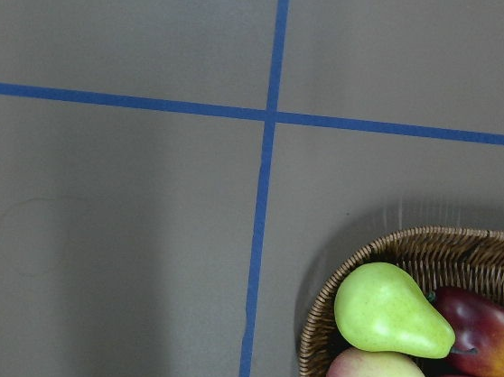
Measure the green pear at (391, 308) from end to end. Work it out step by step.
Physical size ~ 7.9 cm
Edge pixels: (334, 301), (440, 314)
Size in the image = sqrt((440 - 334)**2 + (314 - 301)**2) = 107 px
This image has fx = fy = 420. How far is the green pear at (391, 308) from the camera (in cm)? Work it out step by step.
Depth = focal length * physical size / size in the image = 420 * 7.9 / 107 = 31.0 cm
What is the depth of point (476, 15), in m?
0.390
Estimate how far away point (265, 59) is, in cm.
37.6
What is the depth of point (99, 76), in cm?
36.5
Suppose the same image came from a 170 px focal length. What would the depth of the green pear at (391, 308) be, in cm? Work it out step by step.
Depth = focal length * physical size / size in the image = 170 * 7.9 / 107 = 12.6 cm
